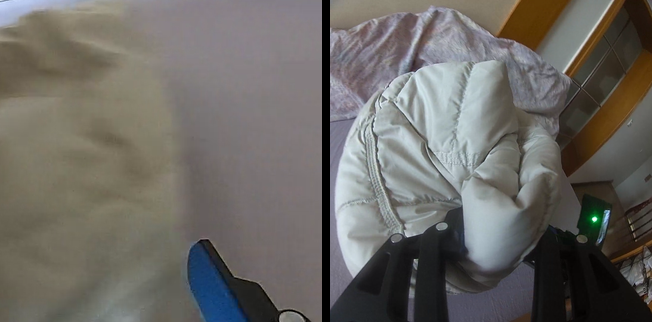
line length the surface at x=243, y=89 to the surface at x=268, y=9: 10.1 centimeters.
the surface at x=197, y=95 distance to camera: 22.2 centimeters.
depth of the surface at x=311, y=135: 20.0 centimeters.
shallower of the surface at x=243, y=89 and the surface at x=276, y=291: The surface at x=276, y=291.
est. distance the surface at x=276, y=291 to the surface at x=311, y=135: 9.4 centimeters.
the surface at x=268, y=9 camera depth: 27.4 centimeters.
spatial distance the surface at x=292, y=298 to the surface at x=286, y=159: 7.6 centimeters.
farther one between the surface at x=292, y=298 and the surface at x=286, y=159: The surface at x=286, y=159.
